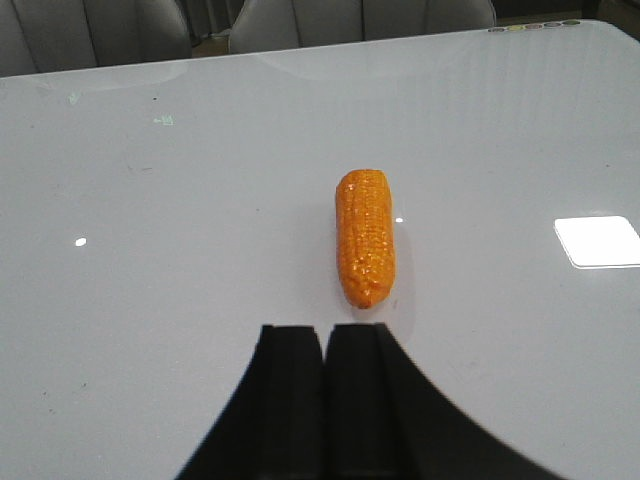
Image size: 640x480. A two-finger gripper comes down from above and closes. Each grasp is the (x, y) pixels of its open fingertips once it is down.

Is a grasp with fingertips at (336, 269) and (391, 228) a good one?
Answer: No

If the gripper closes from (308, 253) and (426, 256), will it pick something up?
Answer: Yes

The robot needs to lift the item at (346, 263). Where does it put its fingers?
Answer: [[324, 250], [407, 245]]

